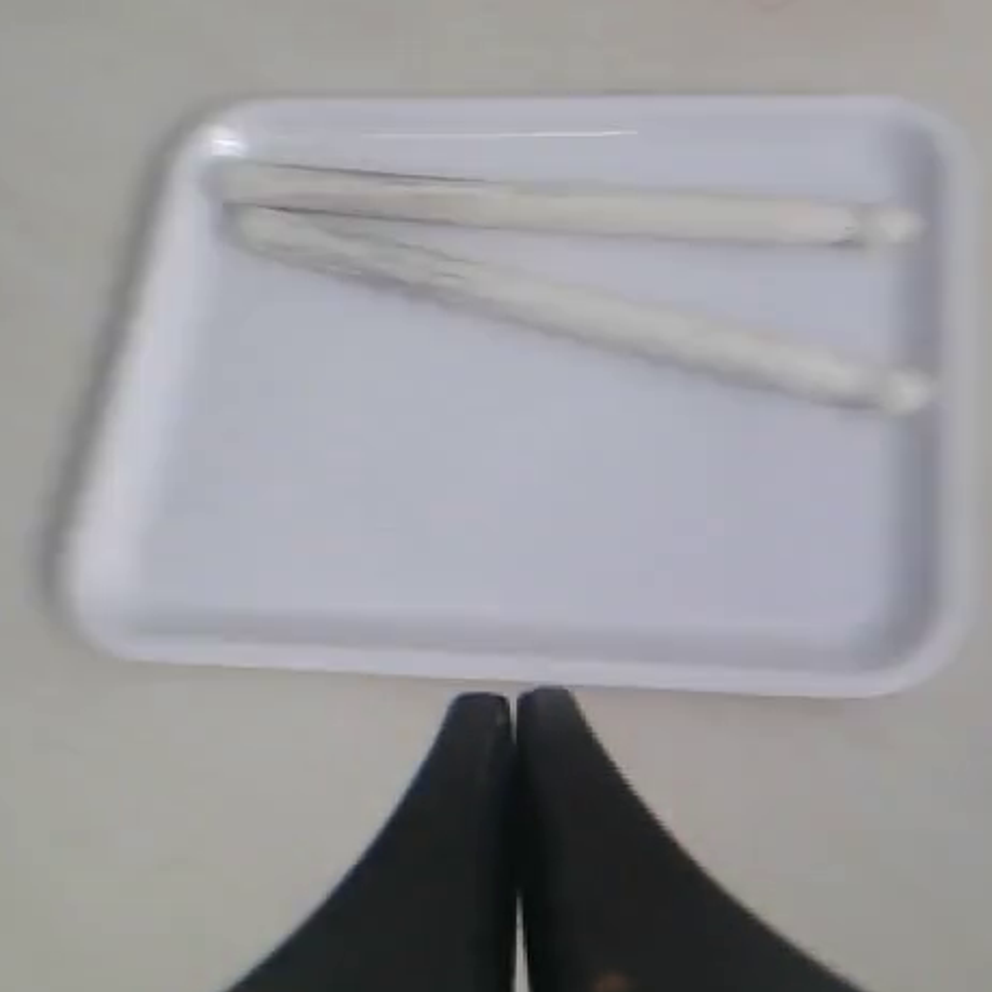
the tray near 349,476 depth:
33cm
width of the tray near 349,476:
27cm
